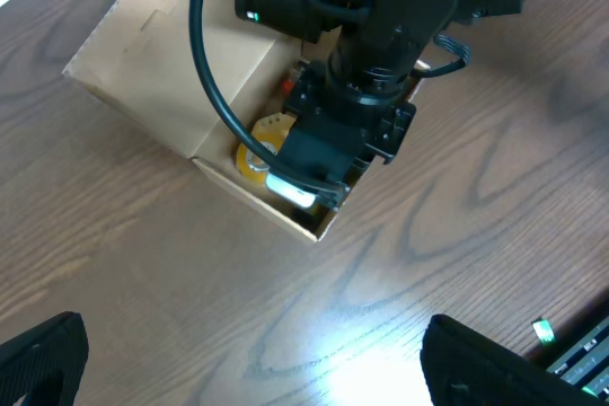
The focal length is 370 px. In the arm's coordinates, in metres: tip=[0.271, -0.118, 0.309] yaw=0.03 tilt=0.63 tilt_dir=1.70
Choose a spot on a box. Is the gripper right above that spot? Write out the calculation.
Box: at (131, 63)
Where the gripper would land: (268, 282)
Gap right in the picture ~ -0.136 m
Gap up in the picture ~ 0.214 m
Picture right, in the arm's axes = (cos(yaw), sin(yaw)) = (cos(0.03), sin(0.03)) = (1.000, 0.030)
Picture up, in the arm's axes = (-sin(yaw), cos(yaw)) = (-0.030, 1.000)
Move = gap right * picture right + gap up * picture up = -0.136 * (1.000, 0.030) + 0.214 * (-0.030, 1.000) = (-0.142, 0.210) m
New position = tip + move = (0.271, -0.118) + (-0.142, 0.210) = (0.129, 0.092) m
Distance to move = sqrt((-0.142)**2 + 0.210**2) = 0.254 m
Lined up (within 0.02 m)? 0.254 >= 0.02, so no
